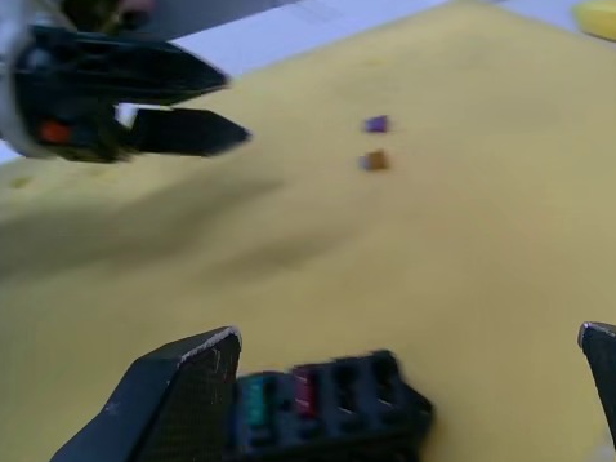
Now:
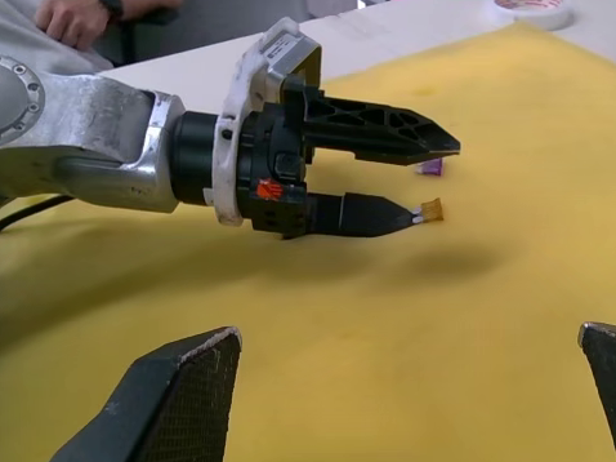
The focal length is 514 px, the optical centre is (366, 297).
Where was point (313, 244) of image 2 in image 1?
[267, 197]
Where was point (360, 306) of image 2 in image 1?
[309, 243]
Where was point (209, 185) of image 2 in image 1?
moved
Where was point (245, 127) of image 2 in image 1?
moved
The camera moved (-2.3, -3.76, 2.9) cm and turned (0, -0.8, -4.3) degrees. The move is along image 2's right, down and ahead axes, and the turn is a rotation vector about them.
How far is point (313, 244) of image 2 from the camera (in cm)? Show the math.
Same point in image 1: (267, 197)
Lens distortion: small
Corrected for the turn = (267, 197) rotated by (0, 0.8, 4.3) degrees = (282, 190)
Parallax in y = 190 - 244 = -54 px
Pixels from centre = 190 - 297 = -107 px
Depth = (focal length * move down - pixels from centre * move ahead) / parallax = (514 * (-3.76) - (-107) * 2.9) / (-54) = (-1932.64 - (-310.3)) / (-54) = -1622.34 / (-54) = 30.0 cm
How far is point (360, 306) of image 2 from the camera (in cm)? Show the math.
Same point in image 1: (309, 243)
Lens distortion: small
Corrected for the turn = (309, 243) rotated by (0, 0.8, 4.3) degrees = (320, 239)
Parallax in y = 239 - 306 = -67 px
Pixels from centre = 239 - 297 = -58 px
Depth = (focal length * move down - pixels from centre * move ahead) / parallax = (514 * (-3.76) - (-58) * 2.9) / (-67) = (-1932.64 - (-168.2)) / (-67) = -1764.44 / (-67) = 26.3 cm
